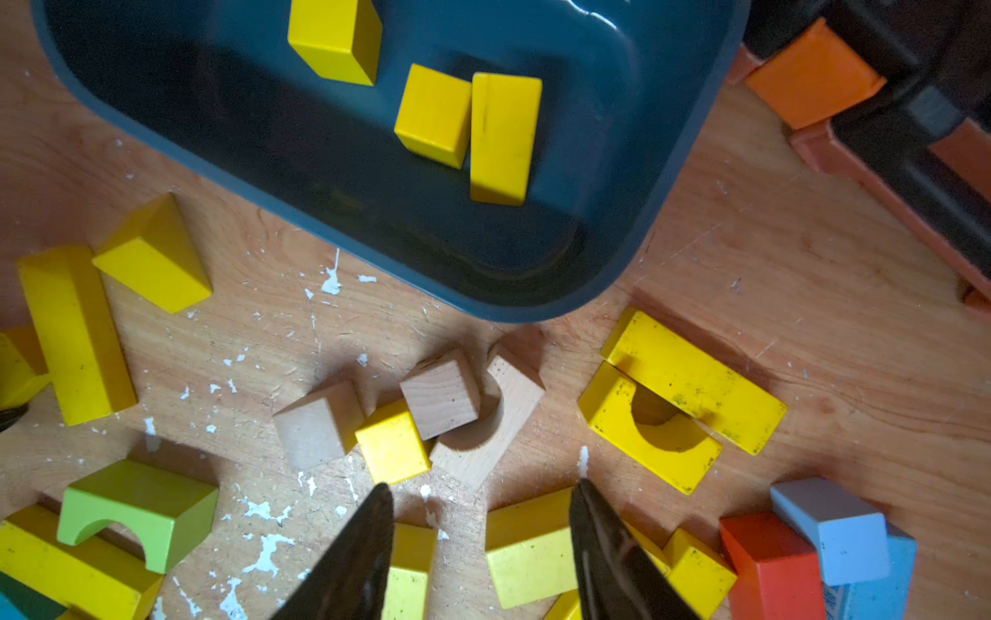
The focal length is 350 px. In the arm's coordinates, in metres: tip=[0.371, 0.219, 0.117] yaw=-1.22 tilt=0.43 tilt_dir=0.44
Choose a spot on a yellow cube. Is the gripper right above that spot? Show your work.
Yellow cube: pixel (435, 108)
Where the gripper would land: (495, 406)
Offset right in the image ≈ -0.027 m
Offset up in the image ≈ 0.130 m
Image right, in the arm's axes = (cos(yaw), sin(yaw)) = (cos(-1.22), sin(-1.22)) = (0.344, -0.939)
Image up, in the arm's axes = (-sin(yaw), cos(yaw)) = (0.939, 0.344)
Move = offset right × image right + offset up × image up = -0.027 × (0.344, -0.939) + 0.130 × (0.939, 0.344) = (0.113, 0.070) m
New position = tip + move = (0.371, 0.219) + (0.113, 0.070) = (0.484, 0.289) m
Distance to move = √(0.113² + 0.070²) = 0.133 m
Lined up (within 0.02 m)? 0.133 ≥ 0.02, so no
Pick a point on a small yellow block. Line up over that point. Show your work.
Small yellow block: pixel (645, 350)
Where the gripper would land: (495, 406)
Offset right in the image ≈ 0.077 m
Offset up in the image ≈ 0.027 m
Image right, in the arm's axes = (cos(yaw), sin(yaw)) = (cos(-1.22), sin(-1.22)) = (0.344, -0.939)
Image up, in the arm's axes = (-sin(yaw), cos(yaw)) = (0.939, 0.344)
Move = offset right × image right + offset up × image up = 0.077 × (0.344, -0.939) + 0.027 × (0.939, 0.344) = (0.052, -0.063) m
New position = tip + move = (0.371, 0.219) + (0.052, -0.063) = (0.423, 0.156) m
Distance to move = √(0.052² + (-0.063)²) = 0.082 m
Lined up to begin with (within 0.02 m)? 0.082 ≥ 0.02, so no
